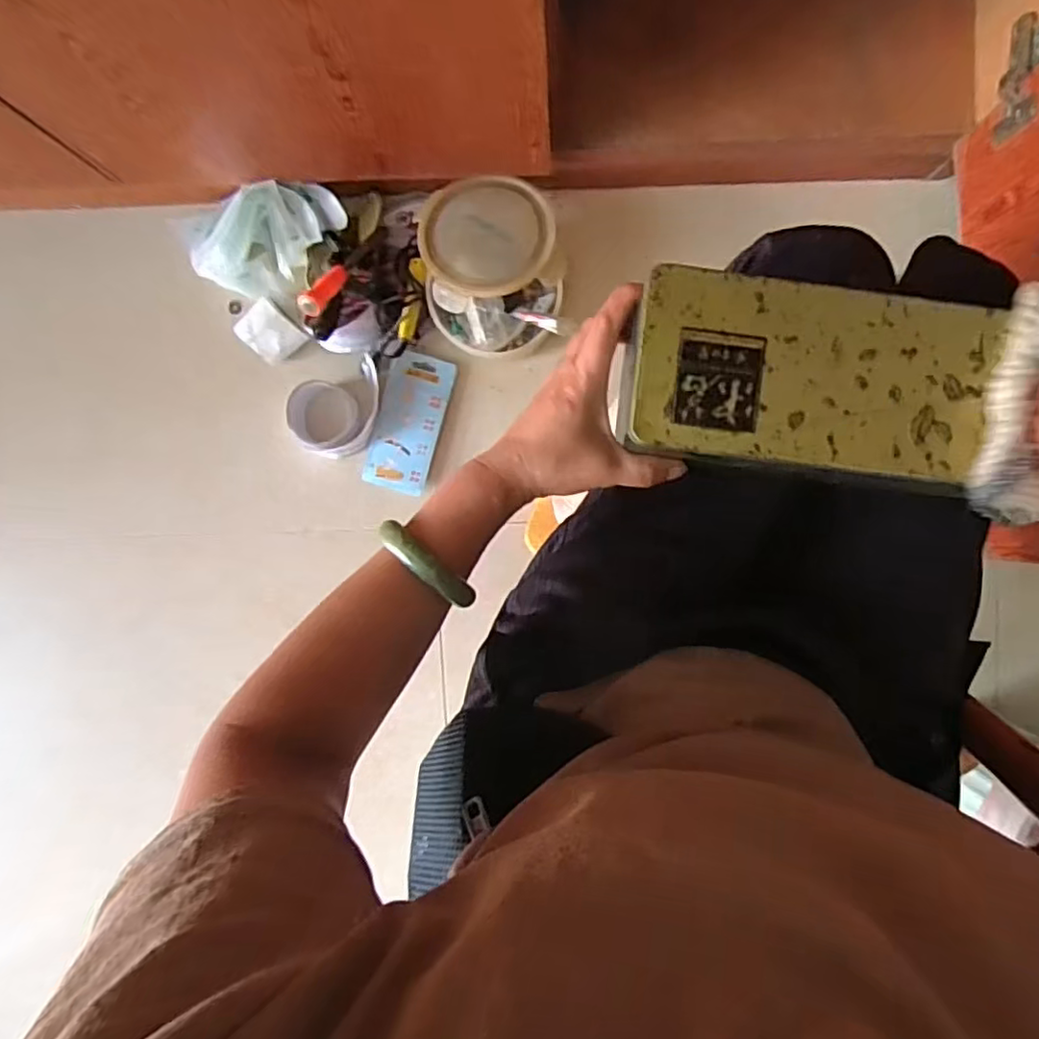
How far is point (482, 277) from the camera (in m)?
0.746
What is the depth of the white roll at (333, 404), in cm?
81.3
